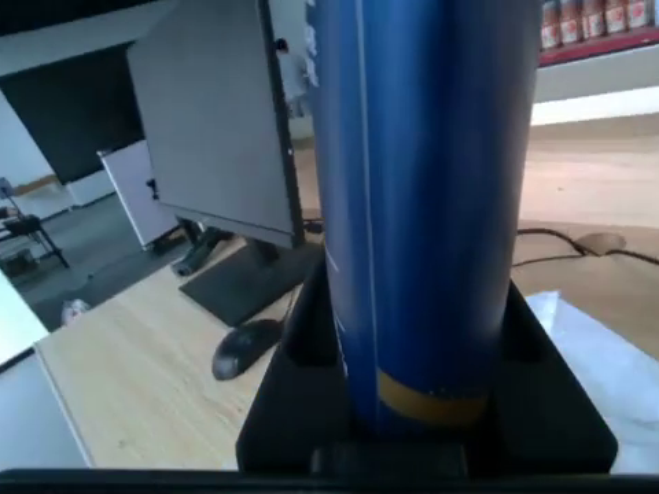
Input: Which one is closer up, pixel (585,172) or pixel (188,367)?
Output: Pixel (585,172).
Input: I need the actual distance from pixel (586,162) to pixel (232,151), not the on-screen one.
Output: 37.3 cm.
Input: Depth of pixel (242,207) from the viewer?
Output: 52.8 cm.
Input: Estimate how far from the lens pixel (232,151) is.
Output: 50.6 cm.
